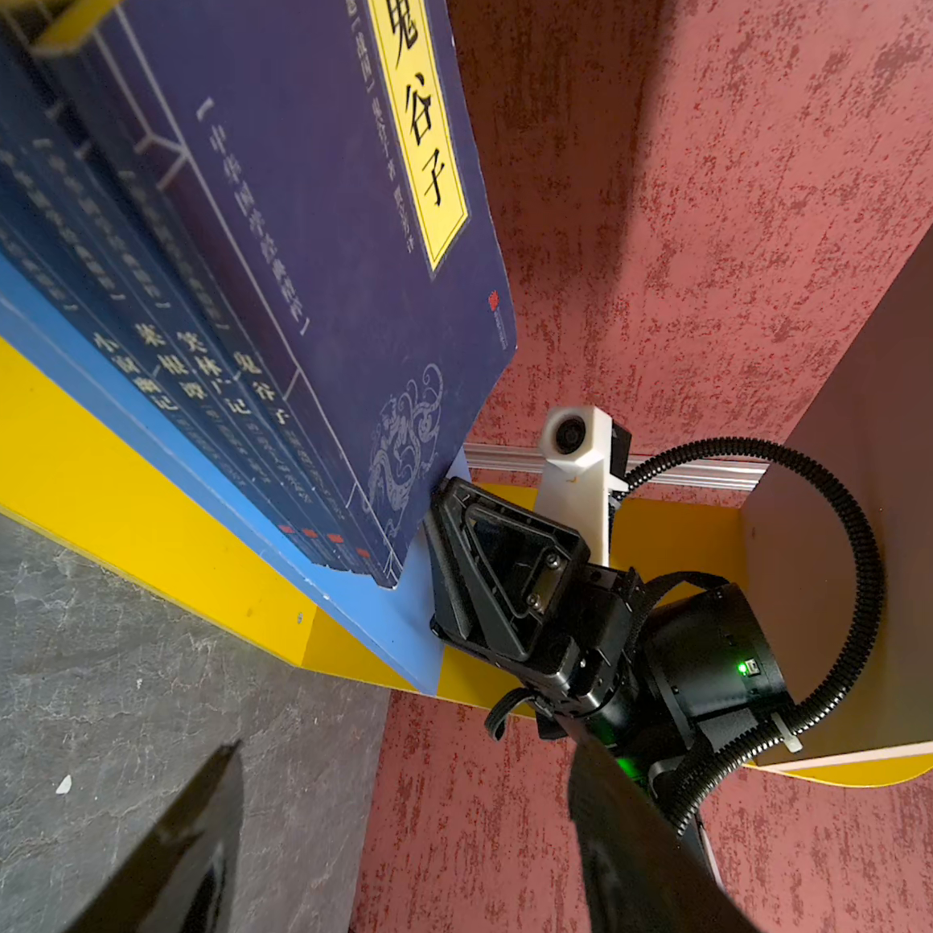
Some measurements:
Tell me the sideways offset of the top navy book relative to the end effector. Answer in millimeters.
Left 21 mm.
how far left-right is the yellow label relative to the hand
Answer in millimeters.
Right 2 mm.
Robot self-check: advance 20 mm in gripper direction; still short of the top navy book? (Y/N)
Y.
